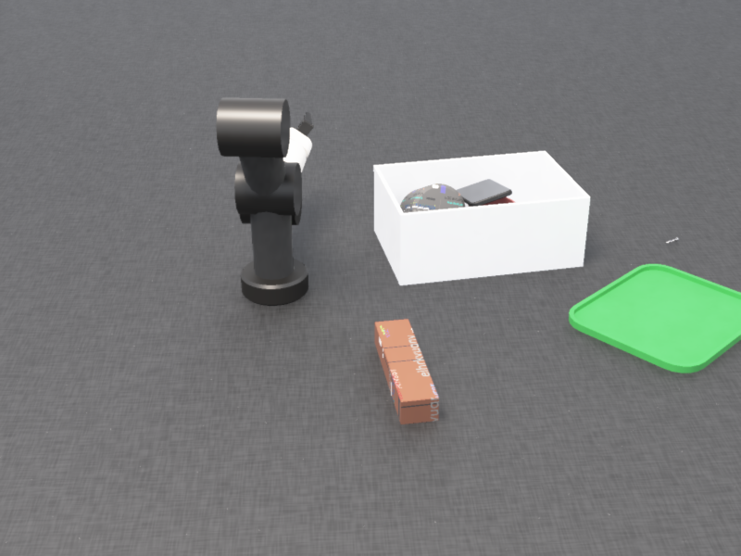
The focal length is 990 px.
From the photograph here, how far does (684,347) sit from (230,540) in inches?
27.16

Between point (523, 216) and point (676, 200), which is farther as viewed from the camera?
point (676, 200)

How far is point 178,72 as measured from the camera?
252.8 cm

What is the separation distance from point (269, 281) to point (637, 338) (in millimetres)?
540

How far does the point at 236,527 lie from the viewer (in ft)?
3.50

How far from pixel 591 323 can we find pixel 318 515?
0.54m

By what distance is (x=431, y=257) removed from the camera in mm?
1524

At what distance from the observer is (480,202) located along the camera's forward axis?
1531 millimetres

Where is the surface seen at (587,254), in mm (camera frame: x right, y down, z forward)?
(356, -39, 1624)

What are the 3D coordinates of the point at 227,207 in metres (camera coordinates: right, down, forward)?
(-0.260, -0.129, 1.800)

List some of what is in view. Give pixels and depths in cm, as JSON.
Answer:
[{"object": "phone", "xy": [483, 193], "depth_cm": 157.2}]

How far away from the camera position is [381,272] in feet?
5.16

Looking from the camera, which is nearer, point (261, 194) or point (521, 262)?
point (261, 194)

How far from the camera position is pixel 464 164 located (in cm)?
167.8

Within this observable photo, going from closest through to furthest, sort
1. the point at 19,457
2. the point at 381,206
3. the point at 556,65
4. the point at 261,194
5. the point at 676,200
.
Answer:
1. the point at 19,457
2. the point at 261,194
3. the point at 381,206
4. the point at 676,200
5. the point at 556,65

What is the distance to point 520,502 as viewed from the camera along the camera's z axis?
1.10m

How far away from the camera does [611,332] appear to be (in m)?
1.41

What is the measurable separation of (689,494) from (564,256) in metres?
0.54
